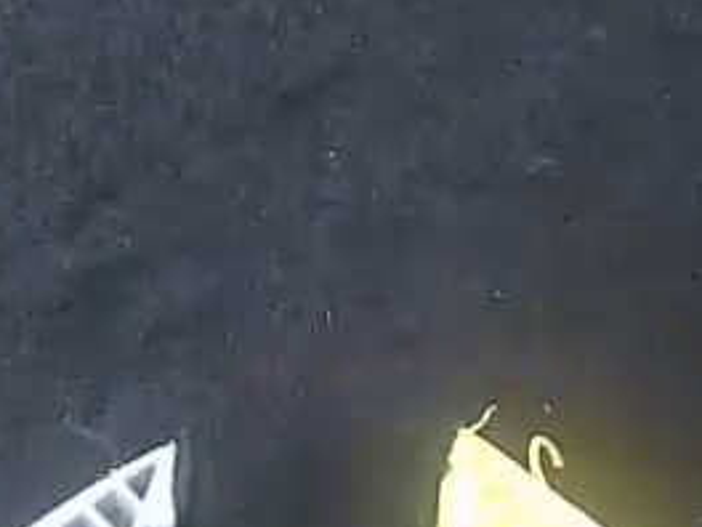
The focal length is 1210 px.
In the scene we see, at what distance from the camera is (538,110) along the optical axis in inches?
7.48

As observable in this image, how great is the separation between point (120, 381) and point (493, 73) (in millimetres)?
75

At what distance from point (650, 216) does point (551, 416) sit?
3.7 centimetres

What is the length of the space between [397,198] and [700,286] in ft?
0.162

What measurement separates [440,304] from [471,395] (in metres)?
0.014

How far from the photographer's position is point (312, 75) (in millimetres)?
182

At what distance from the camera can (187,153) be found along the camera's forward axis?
0.174m

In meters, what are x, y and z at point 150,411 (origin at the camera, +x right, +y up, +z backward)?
(-0.027, -0.020, -0.163)

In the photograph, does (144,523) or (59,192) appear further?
(59,192)

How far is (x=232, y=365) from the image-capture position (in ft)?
0.549

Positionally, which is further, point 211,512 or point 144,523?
point 211,512

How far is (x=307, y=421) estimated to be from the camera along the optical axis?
168 mm

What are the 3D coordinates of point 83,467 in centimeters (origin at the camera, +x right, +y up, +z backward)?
(-3.5, -2.7, -15.8)

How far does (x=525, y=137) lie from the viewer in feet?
0.617

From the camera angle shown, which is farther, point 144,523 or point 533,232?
point 533,232

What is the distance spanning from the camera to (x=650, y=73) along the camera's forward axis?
0.646ft

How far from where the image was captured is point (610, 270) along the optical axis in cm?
18.5

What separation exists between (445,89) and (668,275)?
4.5cm

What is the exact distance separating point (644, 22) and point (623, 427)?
2.64 inches

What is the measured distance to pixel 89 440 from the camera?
0.523 feet

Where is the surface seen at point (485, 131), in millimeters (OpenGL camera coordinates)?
(21, 20, -187)
